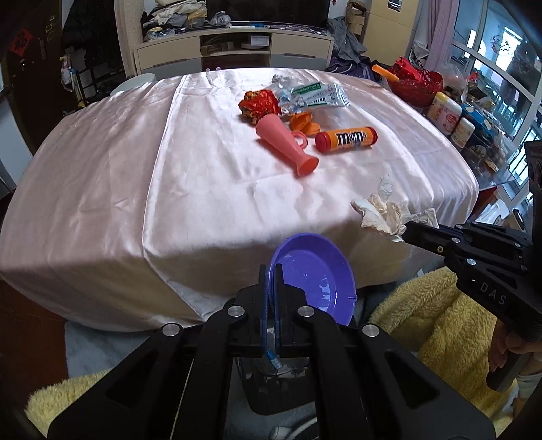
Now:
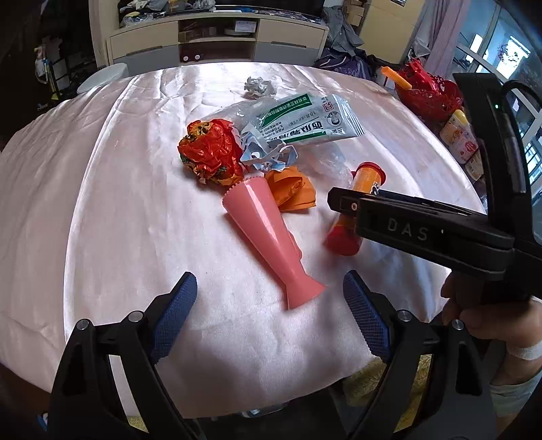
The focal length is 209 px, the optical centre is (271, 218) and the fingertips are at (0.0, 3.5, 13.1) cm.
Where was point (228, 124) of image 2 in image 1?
[270, 91]
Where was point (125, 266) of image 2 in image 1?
[206, 158]
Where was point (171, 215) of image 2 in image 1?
[236, 136]
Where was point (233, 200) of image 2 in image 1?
[265, 123]
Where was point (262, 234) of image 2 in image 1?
[282, 140]
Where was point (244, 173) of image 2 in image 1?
[279, 115]
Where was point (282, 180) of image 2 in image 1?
[299, 116]
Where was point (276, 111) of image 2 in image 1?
[300, 90]
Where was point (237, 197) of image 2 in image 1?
[267, 122]
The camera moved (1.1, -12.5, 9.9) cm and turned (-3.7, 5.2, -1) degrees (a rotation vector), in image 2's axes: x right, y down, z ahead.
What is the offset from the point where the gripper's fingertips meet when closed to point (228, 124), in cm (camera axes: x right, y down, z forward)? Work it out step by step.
Same point in image 1: (270, 91)
Lens distortion: too large to triangulate
Estimated depth: about 14.6 cm
Right of the camera: about -3.3 cm
Down from the camera: about -7.2 cm
Offset = (right, down, depth) - fingertips = (-3.3, -7.2, 14.6) - (0.0, 3.5, 13.1) = (-3.3, -10.7, 1.5) cm
If I closed now, would that point be between the fingertips? no
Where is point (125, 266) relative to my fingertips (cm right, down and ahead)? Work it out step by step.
Same point in image 1: (206, 158)
Lens distortion: too large to triangulate
Estimated depth: about 12.4 cm
Right of the camera: about -10.8 cm
Down from the camera: about 3.6 cm
Offset = (right, down, depth) - fingertips = (-10.8, 3.6, 12.4) - (0.0, 3.5, 13.1) = (-10.8, 0.1, -0.7) cm
If I closed now, would that point be between the fingertips? no
